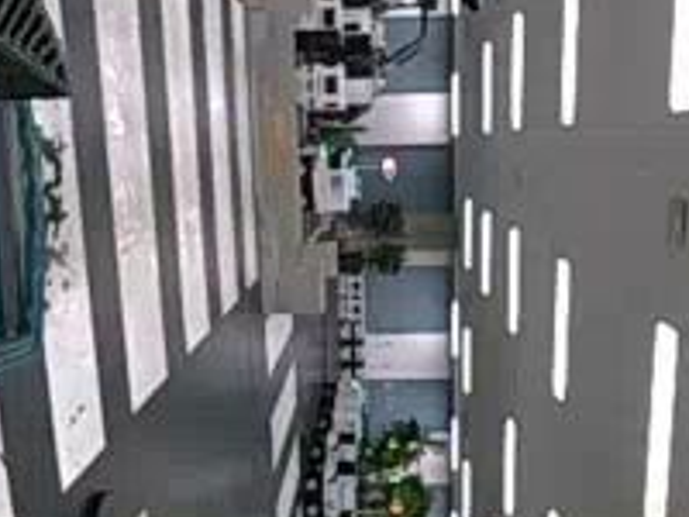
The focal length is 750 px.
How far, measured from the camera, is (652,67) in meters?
4.370

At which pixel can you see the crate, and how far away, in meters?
(15, 342), 0.389 meters

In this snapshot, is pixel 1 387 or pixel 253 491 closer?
pixel 1 387

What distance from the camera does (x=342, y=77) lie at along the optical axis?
887.1 centimetres

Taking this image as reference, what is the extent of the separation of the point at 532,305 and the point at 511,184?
1.680 m

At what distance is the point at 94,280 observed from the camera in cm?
281.4

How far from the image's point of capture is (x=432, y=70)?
12.084 metres

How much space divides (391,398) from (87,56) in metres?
10.298

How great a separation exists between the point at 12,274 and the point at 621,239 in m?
4.891

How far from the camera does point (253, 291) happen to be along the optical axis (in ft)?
19.943

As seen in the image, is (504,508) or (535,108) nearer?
(535,108)

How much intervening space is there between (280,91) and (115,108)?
161.64 inches

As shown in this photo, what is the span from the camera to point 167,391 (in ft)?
12.099

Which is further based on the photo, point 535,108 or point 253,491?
point 535,108

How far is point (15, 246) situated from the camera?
16.00 inches

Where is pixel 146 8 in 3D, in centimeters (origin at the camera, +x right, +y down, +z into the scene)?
(-91.3, -115.0, 353.7)

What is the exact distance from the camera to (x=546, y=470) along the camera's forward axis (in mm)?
6882

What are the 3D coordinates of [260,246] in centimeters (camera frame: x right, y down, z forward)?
(-73.0, -9.5, 654.8)
